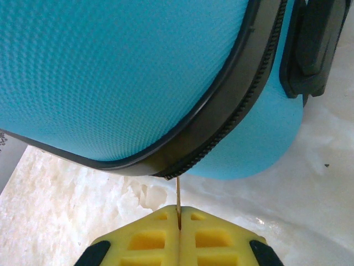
Is point (x=0, y=209) set back farther from the camera than point (x=96, y=227)?
Yes.
Find how much deeper point (x=349, y=141) is than point (x=221, y=48) in this image. I need it in inches.
2.7 inches.
the depth at point (x=276, y=227) (inches)?
5.4 inches.
Measure how far point (x=221, y=48) and point (x=96, y=227) are from each other. I need it in inches.
10.3 inches.
